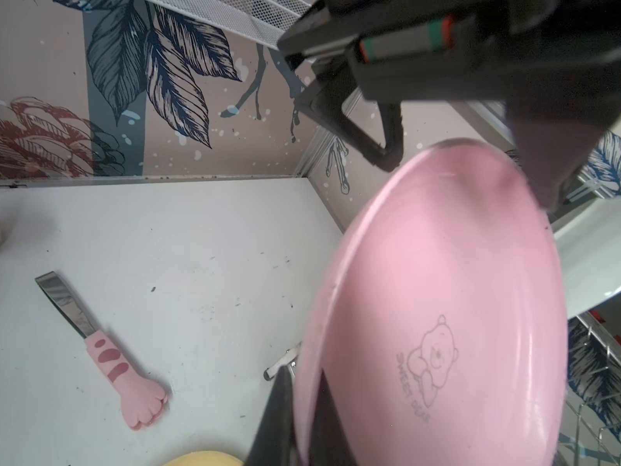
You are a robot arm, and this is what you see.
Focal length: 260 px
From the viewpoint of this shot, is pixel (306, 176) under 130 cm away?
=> Yes
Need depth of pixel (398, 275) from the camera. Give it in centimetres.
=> About 11.7 cm
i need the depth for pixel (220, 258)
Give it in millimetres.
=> About 502 mm
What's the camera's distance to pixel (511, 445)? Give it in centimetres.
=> About 15.4 cm
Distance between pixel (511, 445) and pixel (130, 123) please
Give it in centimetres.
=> About 62.8 cm
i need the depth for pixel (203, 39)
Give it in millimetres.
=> About 434 mm
